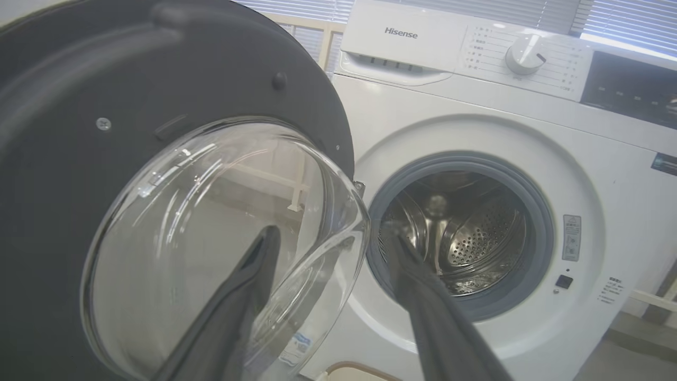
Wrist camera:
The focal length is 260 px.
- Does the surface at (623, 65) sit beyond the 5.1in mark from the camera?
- Yes
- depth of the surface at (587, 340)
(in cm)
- 41.6cm
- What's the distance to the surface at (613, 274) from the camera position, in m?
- 0.388m
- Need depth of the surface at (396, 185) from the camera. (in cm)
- 46.6cm
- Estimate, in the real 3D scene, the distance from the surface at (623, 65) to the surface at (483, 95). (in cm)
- 16.7cm
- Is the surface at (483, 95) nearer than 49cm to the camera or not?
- Yes
